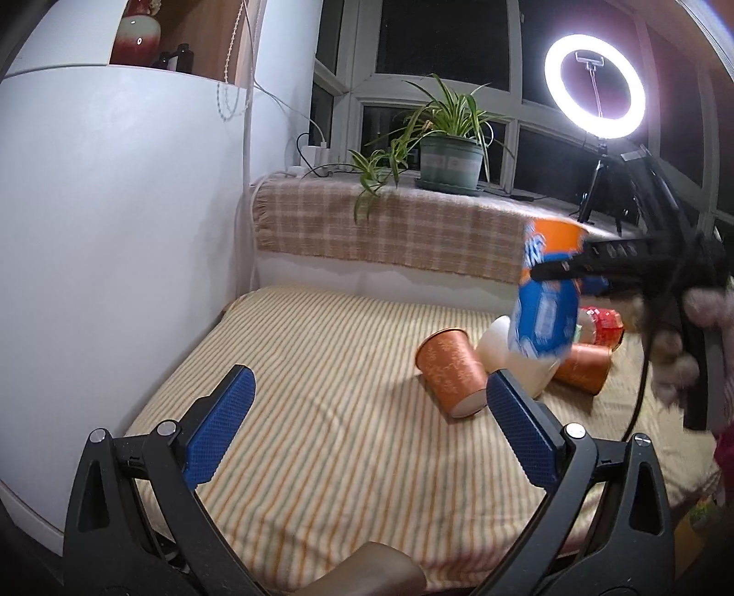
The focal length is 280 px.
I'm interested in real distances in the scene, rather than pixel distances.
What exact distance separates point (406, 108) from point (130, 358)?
1.23m

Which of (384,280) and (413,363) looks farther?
(384,280)

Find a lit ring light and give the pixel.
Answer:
[595,87]

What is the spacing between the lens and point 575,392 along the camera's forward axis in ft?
0.97

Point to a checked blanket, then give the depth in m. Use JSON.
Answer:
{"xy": [390, 229], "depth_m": 0.473}

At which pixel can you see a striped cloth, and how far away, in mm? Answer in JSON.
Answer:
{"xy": [298, 413], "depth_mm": 268}

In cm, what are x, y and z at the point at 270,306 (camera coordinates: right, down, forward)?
(-16.5, 2.7, 46.1)

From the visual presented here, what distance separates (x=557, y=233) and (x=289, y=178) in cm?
50.4

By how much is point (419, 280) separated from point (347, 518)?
15.93 inches

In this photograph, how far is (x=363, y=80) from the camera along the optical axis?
94.5 centimetres

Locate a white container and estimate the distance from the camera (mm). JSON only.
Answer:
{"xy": [498, 351], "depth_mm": 309}

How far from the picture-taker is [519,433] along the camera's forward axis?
0.07 m

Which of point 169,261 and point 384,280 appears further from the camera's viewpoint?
point 384,280

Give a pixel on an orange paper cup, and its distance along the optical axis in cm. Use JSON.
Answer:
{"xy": [452, 372], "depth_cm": 26.9}

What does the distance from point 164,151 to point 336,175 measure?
455 millimetres

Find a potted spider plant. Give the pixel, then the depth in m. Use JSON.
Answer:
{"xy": [450, 156], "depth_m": 0.486}

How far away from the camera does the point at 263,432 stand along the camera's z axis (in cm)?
23.9

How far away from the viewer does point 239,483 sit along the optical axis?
0.18 metres

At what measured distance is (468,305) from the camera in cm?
50.5

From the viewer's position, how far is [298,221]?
49.1 cm

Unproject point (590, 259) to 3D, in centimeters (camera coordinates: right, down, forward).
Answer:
(15.2, -2.2, 14.8)

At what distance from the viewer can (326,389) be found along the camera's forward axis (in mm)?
303

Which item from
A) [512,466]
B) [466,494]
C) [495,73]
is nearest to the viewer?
[466,494]
